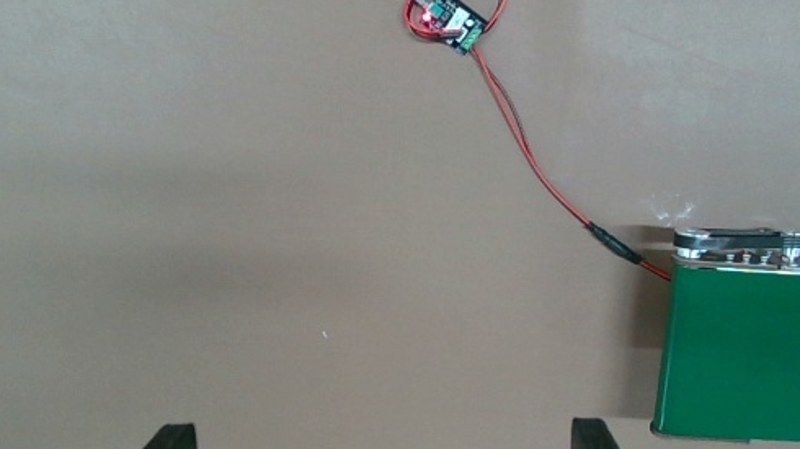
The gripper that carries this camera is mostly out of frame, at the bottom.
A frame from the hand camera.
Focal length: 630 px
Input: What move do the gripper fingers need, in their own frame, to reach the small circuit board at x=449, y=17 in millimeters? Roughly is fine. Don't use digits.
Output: right by twenty-eight millimetres, up by one hundred eighty-one millimetres, forward by three hundred ninety-two millimetres
